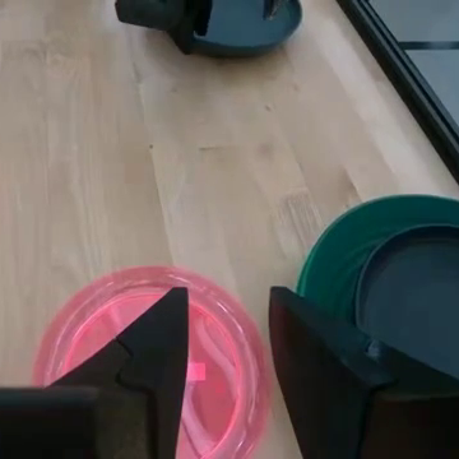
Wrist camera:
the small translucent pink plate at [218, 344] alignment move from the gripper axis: 1cm right, 12cm down.
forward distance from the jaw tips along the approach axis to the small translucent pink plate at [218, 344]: 15cm.
